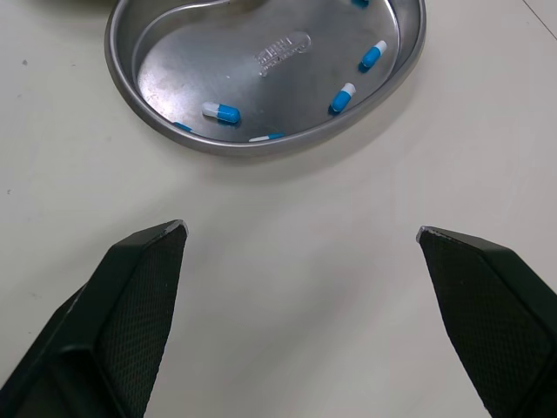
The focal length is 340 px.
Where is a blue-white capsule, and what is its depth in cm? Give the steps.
Location: (227, 113)
Edge pixels: (202, 106), (240, 117)
Size in pixels = √((240 - 202)² + (117 - 106)²) = 40 px
True size ≈ 2.1 cm
Depth = focal length × true size / size in pixels = 340 × 2.1 / 40 = 17.9 cm
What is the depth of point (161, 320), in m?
0.078
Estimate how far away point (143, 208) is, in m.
0.164
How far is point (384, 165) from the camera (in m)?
0.190
